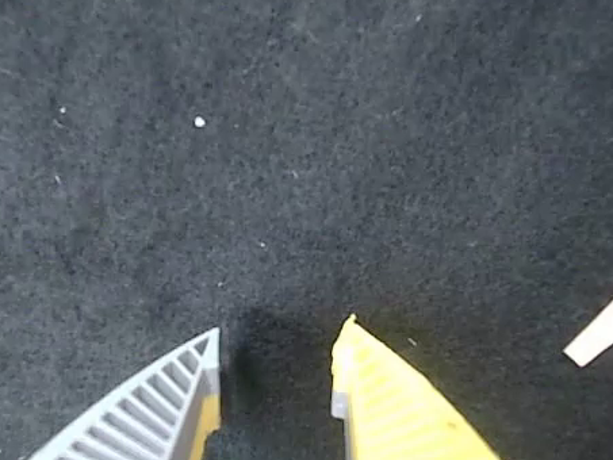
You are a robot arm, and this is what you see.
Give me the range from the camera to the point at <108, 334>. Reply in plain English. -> The distance between the lens and the point at <108, 334> is 0.129 meters.
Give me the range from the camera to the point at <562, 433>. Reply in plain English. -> The distance between the lens and the point at <562, 433> is 0.126 meters.
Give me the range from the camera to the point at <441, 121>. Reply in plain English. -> The distance between the lens and the point at <441, 121> is 0.122 meters.
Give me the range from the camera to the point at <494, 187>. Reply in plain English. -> The distance between the lens and the point at <494, 187> is 0.123 meters.
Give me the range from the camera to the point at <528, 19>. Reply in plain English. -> The distance between the lens and the point at <528, 19> is 0.120 meters.
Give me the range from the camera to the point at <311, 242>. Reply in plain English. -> The distance between the lens and the point at <311, 242> is 0.125 meters.
